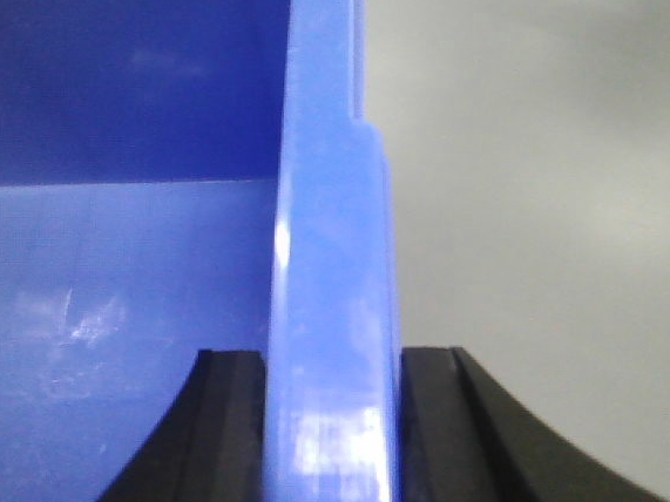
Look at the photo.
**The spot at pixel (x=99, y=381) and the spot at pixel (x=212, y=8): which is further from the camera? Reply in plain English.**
The spot at pixel (x=99, y=381) is farther.

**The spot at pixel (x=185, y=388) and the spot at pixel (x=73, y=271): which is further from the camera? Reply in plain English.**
The spot at pixel (x=73, y=271) is farther.

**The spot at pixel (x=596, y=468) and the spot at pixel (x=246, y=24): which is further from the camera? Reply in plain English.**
The spot at pixel (x=246, y=24) is farther.

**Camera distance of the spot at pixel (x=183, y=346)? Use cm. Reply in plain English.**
I'd estimate 28.0 cm.

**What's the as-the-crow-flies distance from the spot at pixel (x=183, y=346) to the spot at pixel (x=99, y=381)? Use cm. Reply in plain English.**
I'd say 4.2 cm.

